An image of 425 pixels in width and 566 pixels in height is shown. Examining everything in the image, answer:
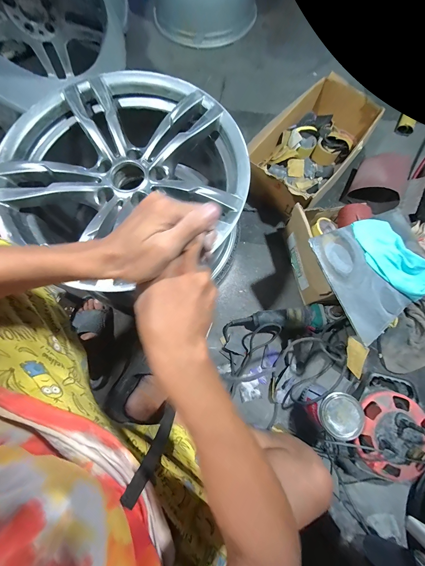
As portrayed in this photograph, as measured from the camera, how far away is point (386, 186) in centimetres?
71.1

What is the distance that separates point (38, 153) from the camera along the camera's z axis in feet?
1.580

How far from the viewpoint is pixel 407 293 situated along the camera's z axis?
61.3cm

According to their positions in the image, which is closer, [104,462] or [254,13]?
[104,462]

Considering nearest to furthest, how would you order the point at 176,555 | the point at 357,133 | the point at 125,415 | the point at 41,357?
the point at 41,357
the point at 176,555
the point at 125,415
the point at 357,133

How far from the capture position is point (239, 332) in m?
0.709

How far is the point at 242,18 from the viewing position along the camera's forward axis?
1074 mm

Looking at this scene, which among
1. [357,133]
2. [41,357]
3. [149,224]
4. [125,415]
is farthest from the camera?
[357,133]

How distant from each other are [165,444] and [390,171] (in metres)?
0.972

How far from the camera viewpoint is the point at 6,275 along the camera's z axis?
0.192 meters

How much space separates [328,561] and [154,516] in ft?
1.322

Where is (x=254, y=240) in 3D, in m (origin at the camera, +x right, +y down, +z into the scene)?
(0.157, -0.161, 0.827)

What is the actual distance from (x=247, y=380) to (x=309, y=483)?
28.8 centimetres

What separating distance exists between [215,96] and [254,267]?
2.550ft

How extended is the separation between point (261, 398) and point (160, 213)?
641mm

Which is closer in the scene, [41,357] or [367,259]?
[41,357]

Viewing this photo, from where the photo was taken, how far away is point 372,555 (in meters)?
0.347

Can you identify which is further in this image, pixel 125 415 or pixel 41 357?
pixel 125 415

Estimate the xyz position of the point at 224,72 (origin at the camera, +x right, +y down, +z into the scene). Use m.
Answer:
(0.051, -0.938, 0.981)

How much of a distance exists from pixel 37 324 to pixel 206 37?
159.0 cm

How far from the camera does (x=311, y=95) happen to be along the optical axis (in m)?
0.819

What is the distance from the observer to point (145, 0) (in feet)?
3.860

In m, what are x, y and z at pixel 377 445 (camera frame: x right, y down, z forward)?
(0.406, 0.400, 0.540)
